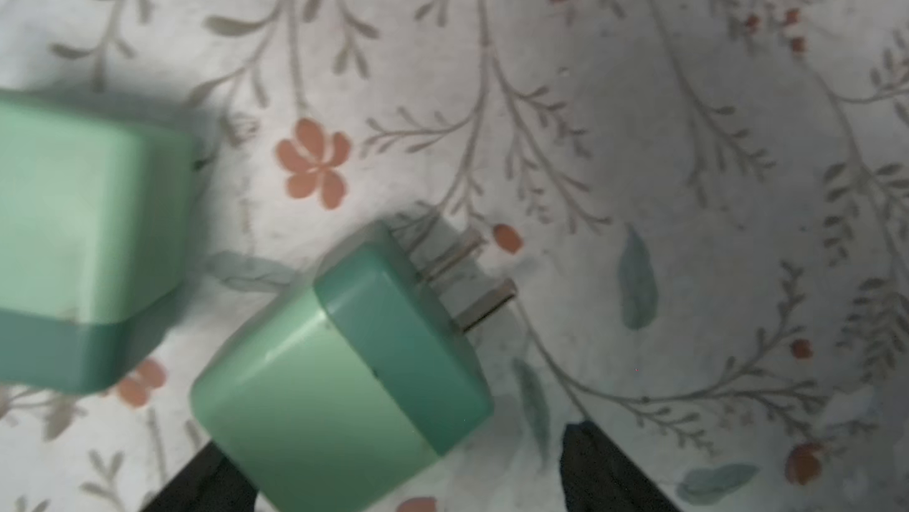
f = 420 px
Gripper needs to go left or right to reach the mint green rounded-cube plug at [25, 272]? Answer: Left
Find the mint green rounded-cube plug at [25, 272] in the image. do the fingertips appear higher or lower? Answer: Lower
